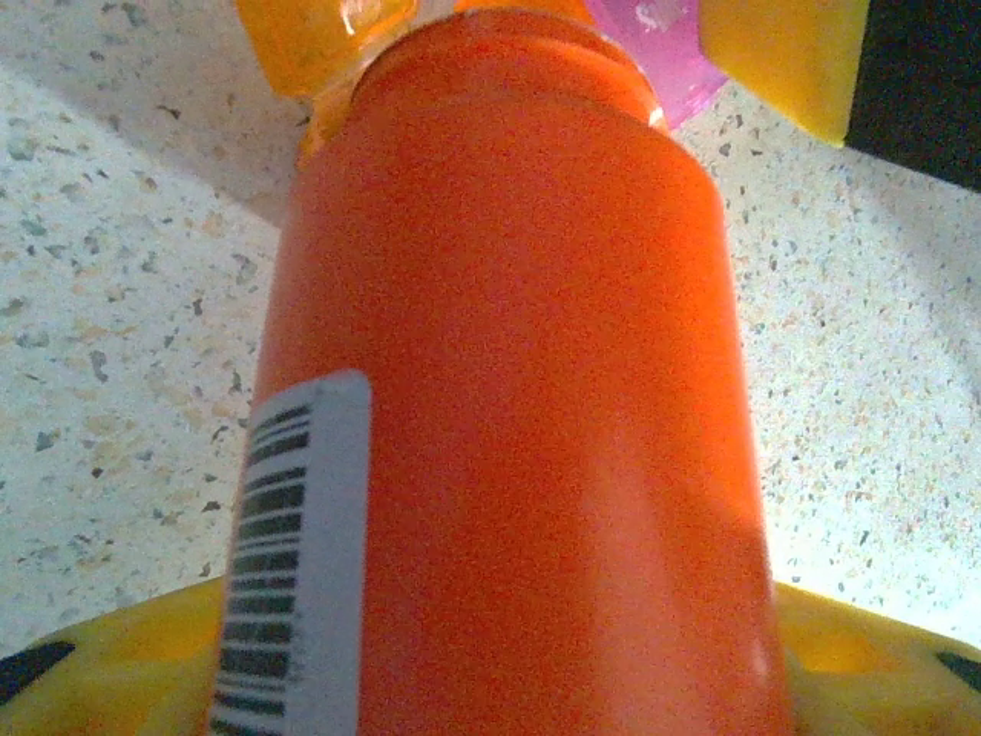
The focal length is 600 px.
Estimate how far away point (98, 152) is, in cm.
9.3
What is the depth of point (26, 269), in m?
0.090
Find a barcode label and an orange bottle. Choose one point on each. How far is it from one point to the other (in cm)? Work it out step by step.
Barcode label: at (292, 632), depth ≈ 4.4 cm
Orange bottle: at (501, 420), depth ≈ 4.4 cm
Gap across the image ≈ 2.2 cm
Depth gap = 4.4 - 4.4 = 0.0 cm
Total distance = √(gap across the image² + depth gap²) = √(2.2² + 0.0²) = 2.2 cm
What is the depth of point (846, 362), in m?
0.180
